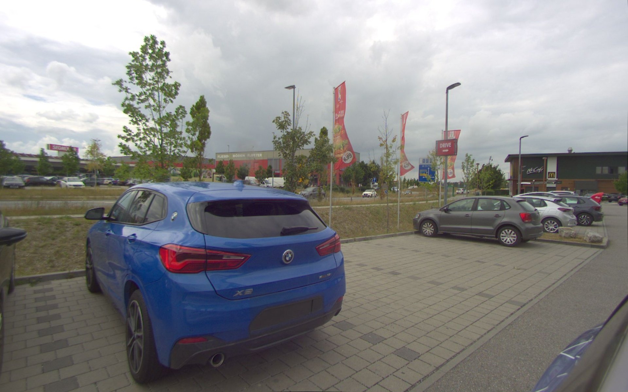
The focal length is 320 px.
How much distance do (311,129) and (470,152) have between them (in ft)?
68.3

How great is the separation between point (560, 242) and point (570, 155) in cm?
7546

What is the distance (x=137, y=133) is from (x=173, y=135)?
1.75m

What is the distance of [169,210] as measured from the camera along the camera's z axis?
8.59 ft

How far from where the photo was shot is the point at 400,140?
21893 mm

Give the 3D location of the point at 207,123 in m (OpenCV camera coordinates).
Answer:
(-6.25, -4.00, 19.78)

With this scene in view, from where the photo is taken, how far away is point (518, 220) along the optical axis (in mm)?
9299

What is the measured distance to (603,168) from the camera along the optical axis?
217 ft

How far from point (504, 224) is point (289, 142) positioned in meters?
8.63

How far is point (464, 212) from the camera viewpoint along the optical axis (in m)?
10.4

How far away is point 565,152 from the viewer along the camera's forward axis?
6745 centimetres

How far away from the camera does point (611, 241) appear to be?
10008 mm

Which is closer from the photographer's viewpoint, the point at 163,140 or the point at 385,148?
the point at 163,140

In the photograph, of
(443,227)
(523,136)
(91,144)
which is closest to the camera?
(443,227)

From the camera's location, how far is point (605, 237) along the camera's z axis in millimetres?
10648

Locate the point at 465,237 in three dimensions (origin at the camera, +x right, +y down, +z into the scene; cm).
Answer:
(522, 146, 1090)

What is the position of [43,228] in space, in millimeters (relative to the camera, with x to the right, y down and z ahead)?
(-8578, 1127, 10456)

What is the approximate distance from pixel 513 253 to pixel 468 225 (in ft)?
7.40

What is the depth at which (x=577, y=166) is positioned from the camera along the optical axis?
222 ft

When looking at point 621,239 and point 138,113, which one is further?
point 621,239

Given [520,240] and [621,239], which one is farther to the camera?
[621,239]

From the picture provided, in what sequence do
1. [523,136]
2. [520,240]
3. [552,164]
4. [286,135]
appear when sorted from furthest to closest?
[552,164]
[523,136]
[286,135]
[520,240]

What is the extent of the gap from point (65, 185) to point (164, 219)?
45854mm
